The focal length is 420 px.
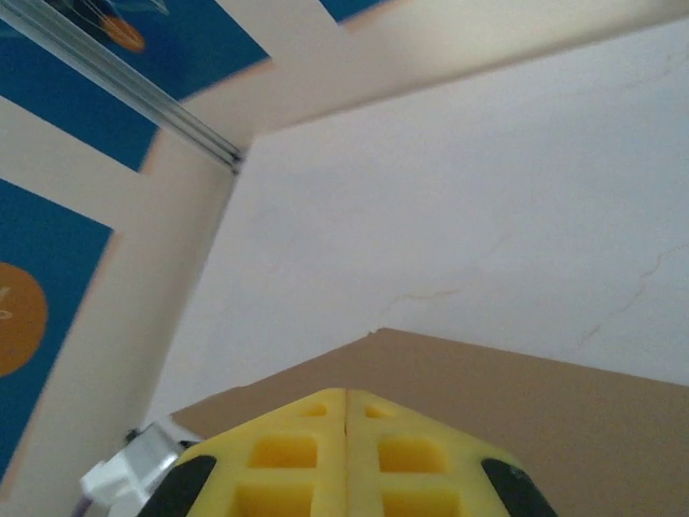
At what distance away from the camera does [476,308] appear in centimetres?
39.9

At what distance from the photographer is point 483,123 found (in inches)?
18.96

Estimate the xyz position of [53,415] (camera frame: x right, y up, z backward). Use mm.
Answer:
(-430, -233, -623)

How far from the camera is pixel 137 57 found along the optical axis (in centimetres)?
66.7

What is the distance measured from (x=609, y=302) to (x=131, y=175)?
0.717m

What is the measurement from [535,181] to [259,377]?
391 mm

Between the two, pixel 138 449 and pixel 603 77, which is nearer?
pixel 138 449

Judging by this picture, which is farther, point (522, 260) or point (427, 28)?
point (427, 28)

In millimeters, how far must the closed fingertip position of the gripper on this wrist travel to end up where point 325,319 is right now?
417

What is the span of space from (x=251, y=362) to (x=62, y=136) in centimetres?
45.6

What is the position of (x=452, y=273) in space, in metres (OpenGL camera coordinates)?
(0.112, -0.015, -0.429)

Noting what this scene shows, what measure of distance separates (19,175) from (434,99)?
0.590 m

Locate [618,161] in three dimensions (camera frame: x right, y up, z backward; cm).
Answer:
(24.5, 8.7, -37.2)

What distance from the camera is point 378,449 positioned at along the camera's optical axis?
0.068 meters

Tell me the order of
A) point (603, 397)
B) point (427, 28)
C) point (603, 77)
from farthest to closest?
point (427, 28), point (603, 77), point (603, 397)

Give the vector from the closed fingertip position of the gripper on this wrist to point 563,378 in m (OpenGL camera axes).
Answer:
(0.161, -0.054, -0.214)

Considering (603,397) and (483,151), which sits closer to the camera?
(603,397)

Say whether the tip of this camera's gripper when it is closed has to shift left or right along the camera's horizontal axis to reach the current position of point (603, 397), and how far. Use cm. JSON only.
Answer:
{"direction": "right", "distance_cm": 17.1}

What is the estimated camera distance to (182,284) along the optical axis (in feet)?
2.601

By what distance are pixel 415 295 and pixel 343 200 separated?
0.189 meters

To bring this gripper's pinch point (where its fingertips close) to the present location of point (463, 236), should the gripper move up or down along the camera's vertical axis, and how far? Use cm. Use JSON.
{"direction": "up", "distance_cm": 5.7}

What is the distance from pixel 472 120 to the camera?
1.620 ft

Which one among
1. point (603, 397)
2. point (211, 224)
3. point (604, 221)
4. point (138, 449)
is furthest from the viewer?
point (211, 224)

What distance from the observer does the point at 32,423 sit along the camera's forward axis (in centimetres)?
60.4

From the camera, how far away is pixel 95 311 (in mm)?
673

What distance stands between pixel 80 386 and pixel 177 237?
0.291m

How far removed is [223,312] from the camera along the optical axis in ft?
2.096
